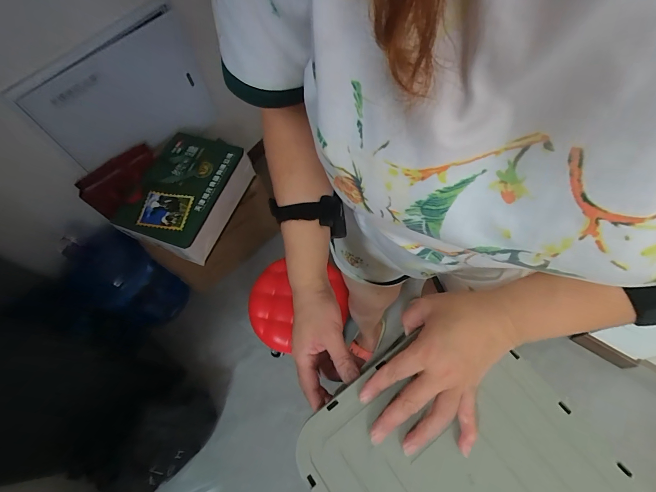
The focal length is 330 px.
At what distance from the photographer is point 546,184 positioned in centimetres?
17.4

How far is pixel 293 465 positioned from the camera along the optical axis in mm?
1109

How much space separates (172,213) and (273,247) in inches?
20.28

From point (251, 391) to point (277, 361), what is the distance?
0.434 feet

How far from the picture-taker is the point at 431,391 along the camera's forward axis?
0.289 meters

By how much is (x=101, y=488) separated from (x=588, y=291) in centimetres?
122.1

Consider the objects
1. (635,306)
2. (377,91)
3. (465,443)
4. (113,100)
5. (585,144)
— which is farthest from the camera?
(113,100)

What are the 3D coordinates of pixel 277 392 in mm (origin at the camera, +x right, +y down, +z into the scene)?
(-184, 528, 1180)

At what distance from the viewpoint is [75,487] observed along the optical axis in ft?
2.829

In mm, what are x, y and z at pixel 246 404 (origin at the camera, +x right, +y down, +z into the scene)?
(-287, 558, 1148)

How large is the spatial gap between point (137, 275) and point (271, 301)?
1.451 feet

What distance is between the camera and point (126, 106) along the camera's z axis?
950 mm

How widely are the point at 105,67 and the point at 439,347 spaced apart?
3.390ft

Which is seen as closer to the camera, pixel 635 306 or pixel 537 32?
pixel 537 32

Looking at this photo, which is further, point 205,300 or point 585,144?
point 205,300

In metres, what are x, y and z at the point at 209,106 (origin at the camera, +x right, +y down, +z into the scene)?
(-0.418, -0.489, 1.150)

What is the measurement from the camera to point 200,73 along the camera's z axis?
1.076m

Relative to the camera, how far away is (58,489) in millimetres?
834

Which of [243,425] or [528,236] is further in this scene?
[243,425]

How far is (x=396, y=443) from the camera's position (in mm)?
306

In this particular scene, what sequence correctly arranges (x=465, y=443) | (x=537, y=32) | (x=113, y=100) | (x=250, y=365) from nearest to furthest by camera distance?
(x=537, y=32) → (x=465, y=443) → (x=113, y=100) → (x=250, y=365)

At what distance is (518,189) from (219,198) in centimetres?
89.5

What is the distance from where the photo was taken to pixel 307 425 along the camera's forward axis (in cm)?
31.0
